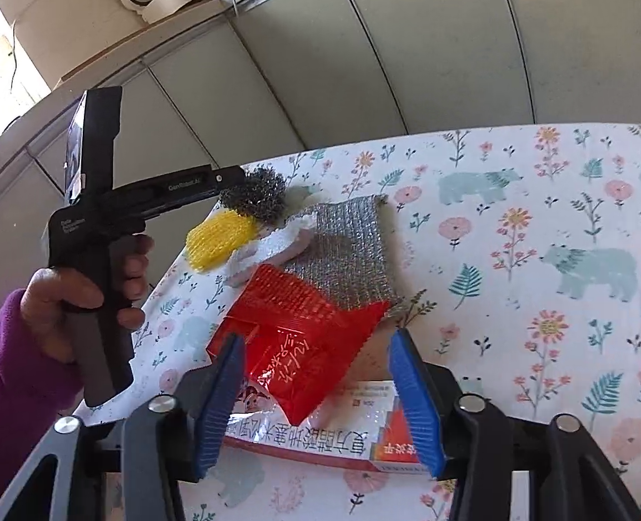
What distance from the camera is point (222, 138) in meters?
0.86

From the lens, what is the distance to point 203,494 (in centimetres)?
16.5

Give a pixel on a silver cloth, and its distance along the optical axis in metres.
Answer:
[343,250], 0.246 metres

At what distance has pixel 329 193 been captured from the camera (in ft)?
1.04

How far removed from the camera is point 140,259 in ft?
0.70

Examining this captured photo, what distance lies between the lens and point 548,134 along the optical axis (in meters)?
0.22

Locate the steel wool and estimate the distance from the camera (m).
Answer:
(257, 197), 0.317 m

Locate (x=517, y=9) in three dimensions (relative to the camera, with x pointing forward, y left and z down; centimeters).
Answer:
(54.8, -47.5, -59.1)

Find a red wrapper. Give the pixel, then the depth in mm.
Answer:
(299, 350), 154 mm

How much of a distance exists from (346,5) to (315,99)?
336mm

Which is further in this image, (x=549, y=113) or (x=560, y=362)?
(x=549, y=113)

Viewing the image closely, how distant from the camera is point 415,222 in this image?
24.3 cm

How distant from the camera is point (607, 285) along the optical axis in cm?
14.1

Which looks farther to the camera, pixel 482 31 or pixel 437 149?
pixel 482 31

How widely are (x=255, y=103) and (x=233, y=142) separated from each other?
6.74 inches

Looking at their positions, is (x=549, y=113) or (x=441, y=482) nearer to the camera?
(x=441, y=482)

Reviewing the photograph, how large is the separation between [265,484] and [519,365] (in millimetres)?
149

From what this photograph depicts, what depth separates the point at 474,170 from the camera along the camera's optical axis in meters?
0.25

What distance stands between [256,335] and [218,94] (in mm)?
864

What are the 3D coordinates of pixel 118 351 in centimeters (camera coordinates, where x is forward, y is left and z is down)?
(19.7, 13.6, 6.2)
